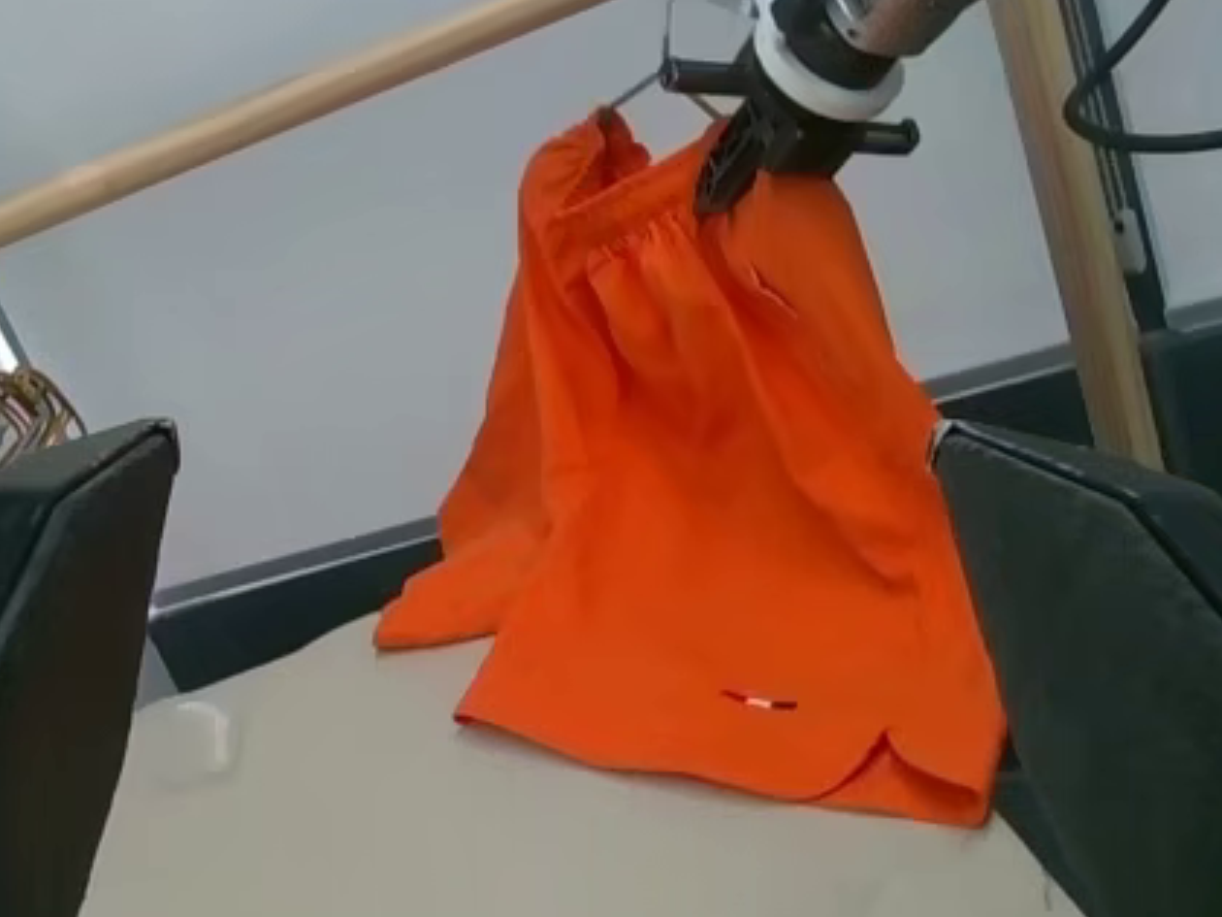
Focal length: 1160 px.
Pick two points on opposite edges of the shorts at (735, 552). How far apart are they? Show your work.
Actual size ≈ 26.9 cm
Edge pixels: (664, 774), (849, 203)
Size in pixels = √((849 − 664)² + (774 − 203)²) = 600 px
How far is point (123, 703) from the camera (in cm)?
8.7
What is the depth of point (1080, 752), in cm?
8.2
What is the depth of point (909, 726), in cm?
43.0
